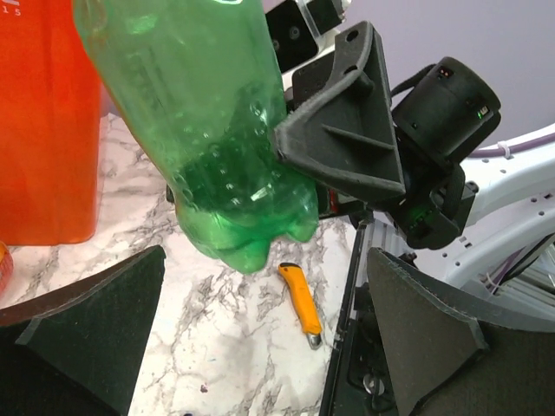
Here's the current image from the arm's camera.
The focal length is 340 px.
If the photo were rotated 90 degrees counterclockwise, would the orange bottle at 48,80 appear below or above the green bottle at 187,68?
Below

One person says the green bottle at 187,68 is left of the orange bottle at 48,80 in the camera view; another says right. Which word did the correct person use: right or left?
Right

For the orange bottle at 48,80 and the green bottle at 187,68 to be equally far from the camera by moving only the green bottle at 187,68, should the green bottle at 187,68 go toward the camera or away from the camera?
Away from the camera

